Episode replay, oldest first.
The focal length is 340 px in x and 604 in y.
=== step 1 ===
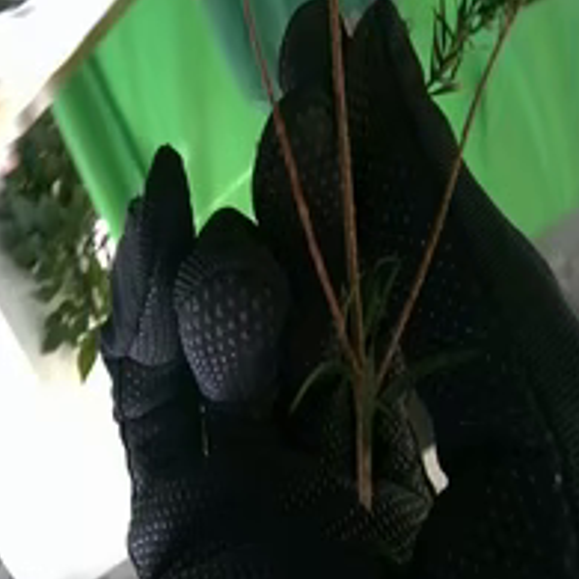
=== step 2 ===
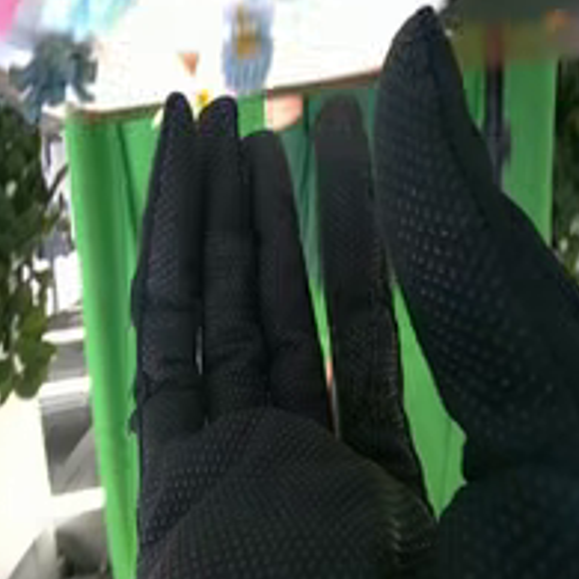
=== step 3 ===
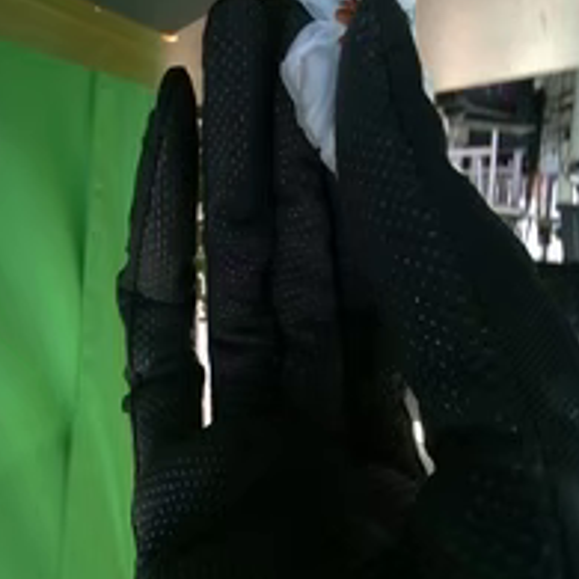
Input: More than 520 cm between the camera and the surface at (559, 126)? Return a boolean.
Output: False
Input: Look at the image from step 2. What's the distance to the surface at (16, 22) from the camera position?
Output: About 16 cm
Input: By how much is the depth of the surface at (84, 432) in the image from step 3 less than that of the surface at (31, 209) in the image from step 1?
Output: 116 cm
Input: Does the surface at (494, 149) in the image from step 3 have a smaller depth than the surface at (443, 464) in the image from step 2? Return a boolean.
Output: False
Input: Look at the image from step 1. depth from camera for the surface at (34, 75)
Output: About 31 cm
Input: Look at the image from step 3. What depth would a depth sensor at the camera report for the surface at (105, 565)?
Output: About 121 cm
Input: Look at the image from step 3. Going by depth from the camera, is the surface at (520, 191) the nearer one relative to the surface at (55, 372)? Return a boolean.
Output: False
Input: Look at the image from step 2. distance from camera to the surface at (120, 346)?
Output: About 129 cm
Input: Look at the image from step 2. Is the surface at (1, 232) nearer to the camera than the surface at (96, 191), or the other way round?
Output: The surface at (96, 191)
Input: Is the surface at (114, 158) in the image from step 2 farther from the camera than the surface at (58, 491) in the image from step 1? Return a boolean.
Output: False
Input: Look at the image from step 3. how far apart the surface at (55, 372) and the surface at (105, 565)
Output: About 46 cm
